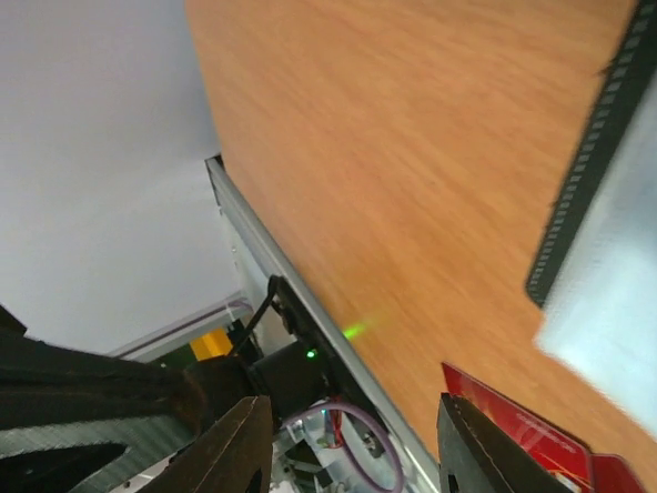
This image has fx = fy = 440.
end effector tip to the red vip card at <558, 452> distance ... 117 mm.
